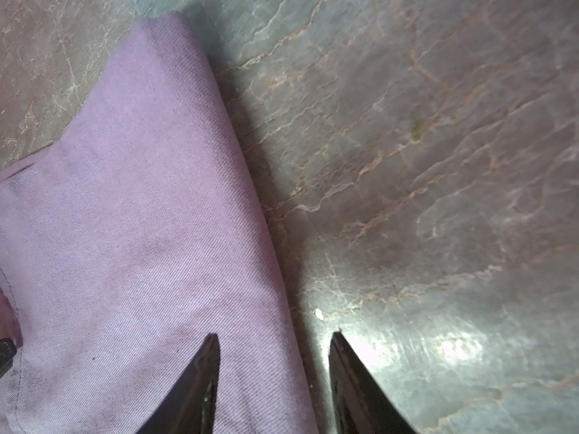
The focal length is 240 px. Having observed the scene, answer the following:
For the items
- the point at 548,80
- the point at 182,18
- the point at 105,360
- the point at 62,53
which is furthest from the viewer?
the point at 62,53

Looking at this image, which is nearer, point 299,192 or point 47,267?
point 299,192

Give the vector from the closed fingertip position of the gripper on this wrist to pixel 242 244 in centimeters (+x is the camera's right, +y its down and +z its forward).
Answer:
(-1.8, -3.6, 3.4)

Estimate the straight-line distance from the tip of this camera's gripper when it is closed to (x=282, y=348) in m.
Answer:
0.036

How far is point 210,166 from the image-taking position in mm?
127

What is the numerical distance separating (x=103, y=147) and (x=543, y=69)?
0.231 m

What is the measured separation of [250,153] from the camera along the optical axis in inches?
5.48

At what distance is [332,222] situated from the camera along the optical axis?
0.131 meters

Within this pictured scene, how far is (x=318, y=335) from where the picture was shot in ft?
0.452

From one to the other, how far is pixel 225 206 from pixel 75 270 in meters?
0.140

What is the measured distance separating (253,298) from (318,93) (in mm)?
107

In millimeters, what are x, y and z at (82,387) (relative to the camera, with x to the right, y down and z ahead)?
(-153, 117, 169)

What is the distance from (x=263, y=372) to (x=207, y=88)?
146 millimetres

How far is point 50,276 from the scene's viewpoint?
0.185m

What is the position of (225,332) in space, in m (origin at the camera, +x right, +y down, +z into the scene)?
(-0.038, 0.062, 0.140)

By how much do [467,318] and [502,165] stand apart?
6.4 cm

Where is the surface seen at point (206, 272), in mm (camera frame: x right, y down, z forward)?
(-49, 30, 138)

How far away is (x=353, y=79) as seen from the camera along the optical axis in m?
0.121

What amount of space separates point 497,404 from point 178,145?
0.193 meters

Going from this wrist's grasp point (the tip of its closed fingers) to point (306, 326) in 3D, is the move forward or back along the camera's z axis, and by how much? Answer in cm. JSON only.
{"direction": "forward", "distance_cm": 4.4}

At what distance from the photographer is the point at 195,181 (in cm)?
13.1

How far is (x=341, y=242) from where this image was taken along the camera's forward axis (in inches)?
5.12

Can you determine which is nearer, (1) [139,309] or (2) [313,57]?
(2) [313,57]

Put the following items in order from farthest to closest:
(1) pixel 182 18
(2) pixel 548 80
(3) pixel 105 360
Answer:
(3) pixel 105 360
(1) pixel 182 18
(2) pixel 548 80

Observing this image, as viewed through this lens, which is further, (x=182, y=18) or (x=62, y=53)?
(x=62, y=53)

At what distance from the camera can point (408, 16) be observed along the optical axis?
0.113 metres

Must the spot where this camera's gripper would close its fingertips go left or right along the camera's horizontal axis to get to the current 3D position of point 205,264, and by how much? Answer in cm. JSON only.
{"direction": "left", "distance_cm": 4.2}
